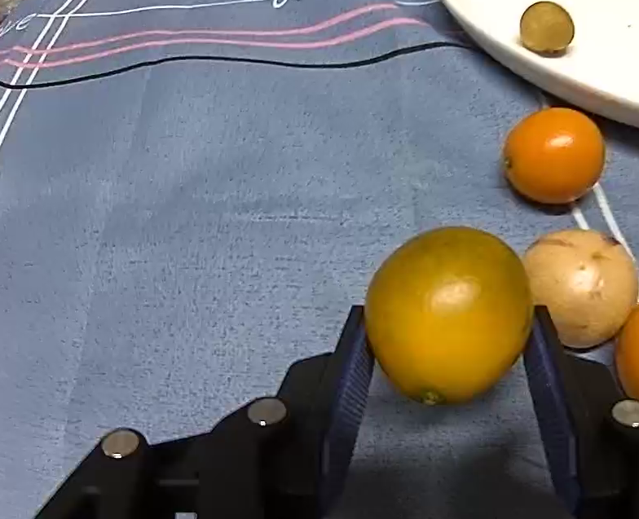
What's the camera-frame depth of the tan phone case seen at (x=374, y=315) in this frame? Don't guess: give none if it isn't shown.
none
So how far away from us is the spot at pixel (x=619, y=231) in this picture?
169 millimeters
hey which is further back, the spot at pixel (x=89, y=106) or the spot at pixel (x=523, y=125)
the spot at pixel (x=89, y=106)
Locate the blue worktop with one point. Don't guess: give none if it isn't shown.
(x=121, y=204)
